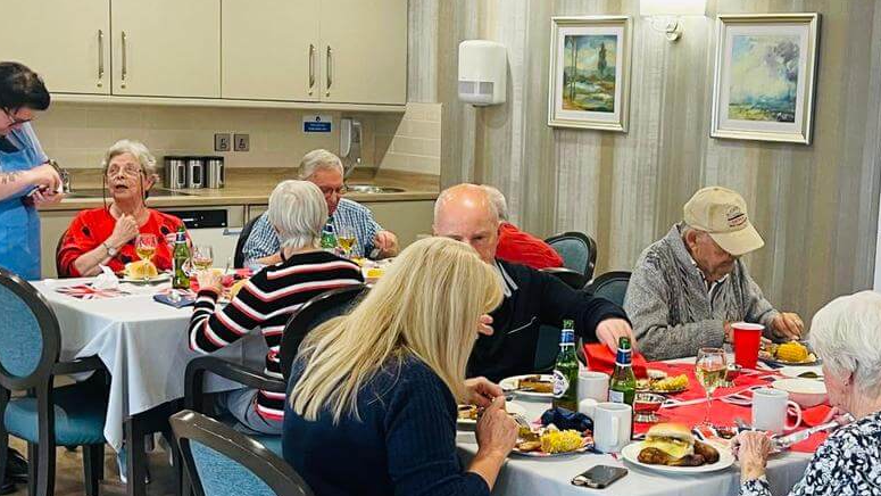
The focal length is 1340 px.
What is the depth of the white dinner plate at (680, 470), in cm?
267.4
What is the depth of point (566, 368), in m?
3.090
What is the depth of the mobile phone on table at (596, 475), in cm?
258.4
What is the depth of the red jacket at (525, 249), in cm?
431.2
